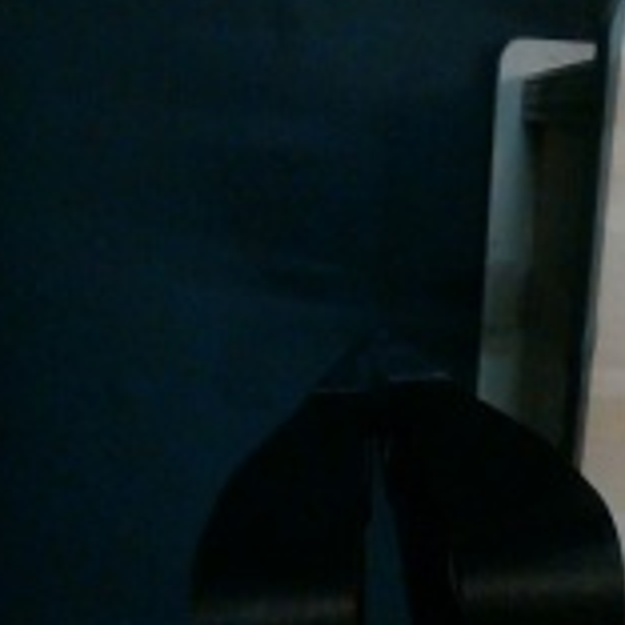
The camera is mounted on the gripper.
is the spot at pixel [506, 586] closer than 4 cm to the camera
Nope.
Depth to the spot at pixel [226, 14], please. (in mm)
215
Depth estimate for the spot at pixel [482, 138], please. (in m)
0.212
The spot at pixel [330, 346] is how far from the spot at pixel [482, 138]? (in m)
0.078
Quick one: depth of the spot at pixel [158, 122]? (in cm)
22.5
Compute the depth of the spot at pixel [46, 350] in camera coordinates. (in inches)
9.7
